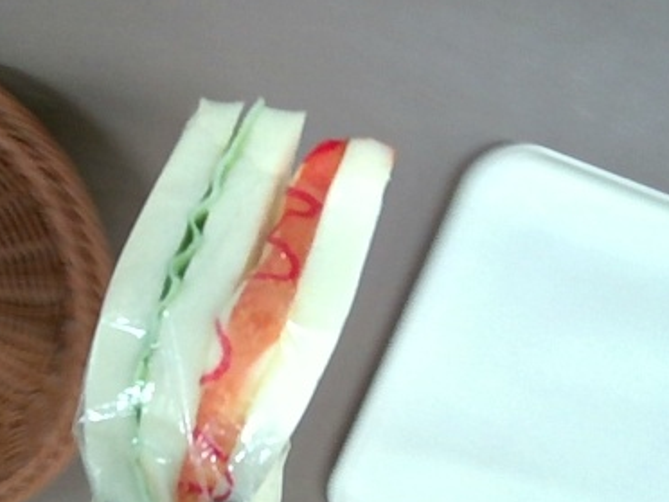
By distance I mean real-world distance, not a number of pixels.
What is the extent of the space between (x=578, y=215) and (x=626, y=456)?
0.539 ft

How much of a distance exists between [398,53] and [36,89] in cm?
20.2

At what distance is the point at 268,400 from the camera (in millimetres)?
122

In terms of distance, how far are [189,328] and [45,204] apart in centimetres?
25.0

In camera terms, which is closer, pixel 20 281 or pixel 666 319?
pixel 20 281

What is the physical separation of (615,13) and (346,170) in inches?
12.45

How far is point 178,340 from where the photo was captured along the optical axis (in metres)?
0.122

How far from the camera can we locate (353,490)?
1.491ft

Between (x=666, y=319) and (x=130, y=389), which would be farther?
(x=666, y=319)

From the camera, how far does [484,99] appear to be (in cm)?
39.9

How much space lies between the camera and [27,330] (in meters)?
0.400

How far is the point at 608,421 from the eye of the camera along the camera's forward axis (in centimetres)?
45.2

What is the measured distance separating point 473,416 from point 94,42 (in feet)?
1.041

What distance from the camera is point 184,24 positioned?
37.7 centimetres

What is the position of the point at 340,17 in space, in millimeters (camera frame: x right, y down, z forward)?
(3, -126, 383)

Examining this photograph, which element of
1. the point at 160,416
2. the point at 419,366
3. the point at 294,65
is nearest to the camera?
the point at 160,416

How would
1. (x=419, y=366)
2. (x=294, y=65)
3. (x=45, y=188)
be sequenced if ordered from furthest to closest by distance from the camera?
(x=419, y=366)
(x=294, y=65)
(x=45, y=188)

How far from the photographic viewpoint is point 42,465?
1.244 feet

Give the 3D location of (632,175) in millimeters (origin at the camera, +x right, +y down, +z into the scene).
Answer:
(168, -43, 416)

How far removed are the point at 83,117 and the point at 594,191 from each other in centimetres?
29.3

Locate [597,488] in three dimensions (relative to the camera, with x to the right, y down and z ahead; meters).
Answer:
(0.170, 0.154, 0.464)

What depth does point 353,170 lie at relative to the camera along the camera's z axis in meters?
0.135

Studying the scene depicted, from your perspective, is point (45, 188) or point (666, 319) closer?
point (45, 188)
